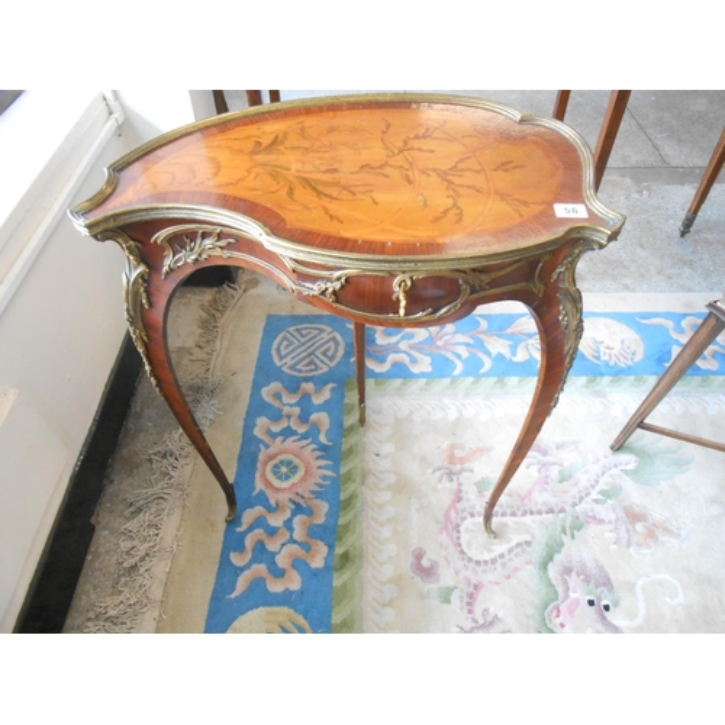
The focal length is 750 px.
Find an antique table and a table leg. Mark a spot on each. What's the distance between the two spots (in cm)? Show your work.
Antique table: at (361, 225), depth ≈ 93.6 cm
Table leg: at (553, 367), depth ≈ 105.5 cm
Gap across the image ≈ 32.1 cm
Depth gap = 105.5 − 93.6 = 11.9 cm
Straight-line distance = √(gap across the image² + depth gap²) = √(32.1² + 11.9²) = 34.2 cm
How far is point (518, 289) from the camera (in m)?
0.964
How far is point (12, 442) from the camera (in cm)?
112.2
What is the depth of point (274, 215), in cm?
94.9
